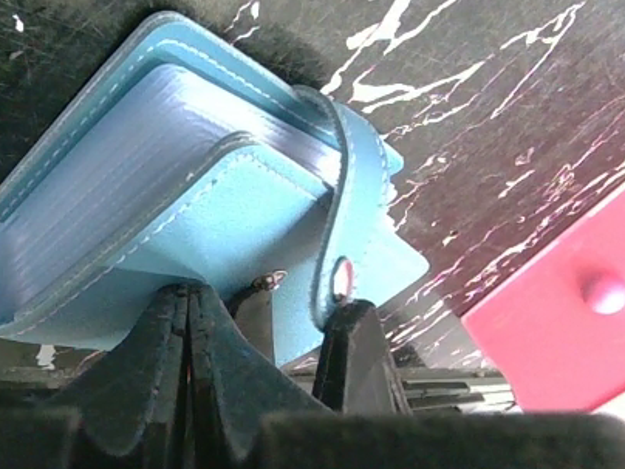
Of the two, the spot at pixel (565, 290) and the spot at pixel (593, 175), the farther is the spot at pixel (565, 290).
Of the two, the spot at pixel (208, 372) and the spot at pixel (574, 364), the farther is the spot at pixel (574, 364).
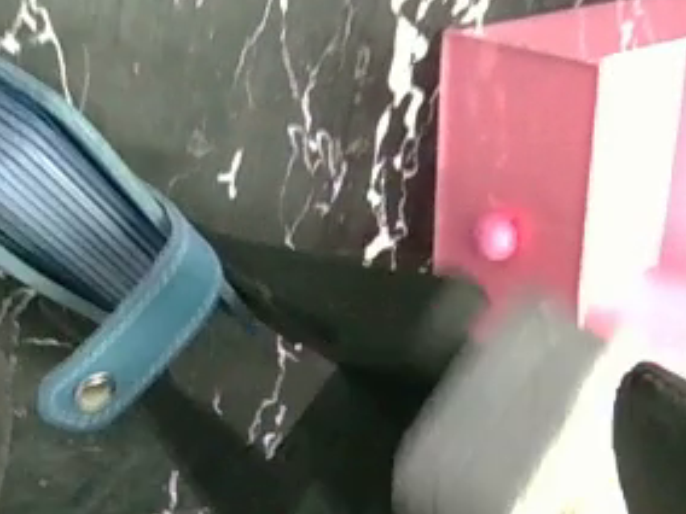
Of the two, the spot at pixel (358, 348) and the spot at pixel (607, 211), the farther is the spot at pixel (607, 211).
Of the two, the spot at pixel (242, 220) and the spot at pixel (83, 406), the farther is the spot at pixel (242, 220).
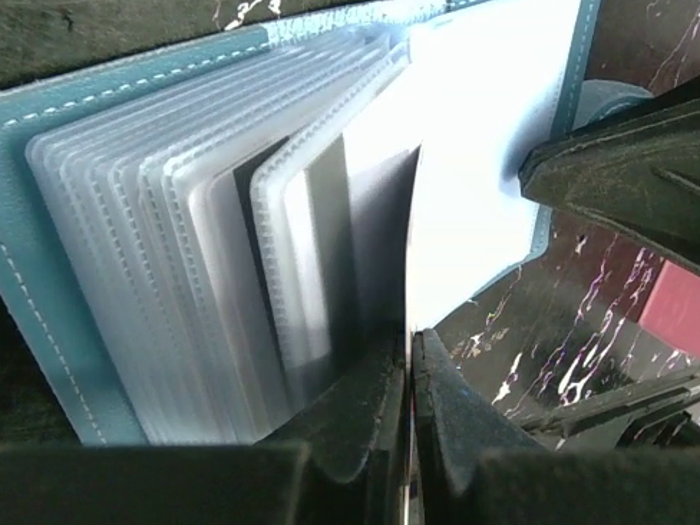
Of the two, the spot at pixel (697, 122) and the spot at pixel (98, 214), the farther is the spot at pixel (697, 122).
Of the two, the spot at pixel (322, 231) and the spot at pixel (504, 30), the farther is the spot at pixel (504, 30).
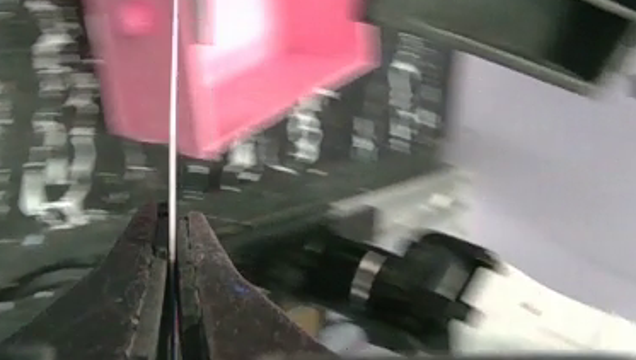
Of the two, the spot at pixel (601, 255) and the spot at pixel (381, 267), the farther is the spot at pixel (601, 255).
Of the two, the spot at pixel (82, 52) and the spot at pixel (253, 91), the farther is the spot at pixel (253, 91).
